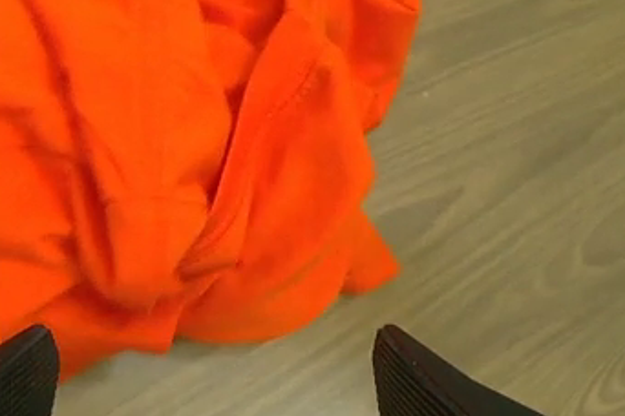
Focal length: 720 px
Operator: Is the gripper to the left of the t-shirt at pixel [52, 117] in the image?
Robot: Nope.
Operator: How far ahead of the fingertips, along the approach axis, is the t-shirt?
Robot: 0.096 meters more.
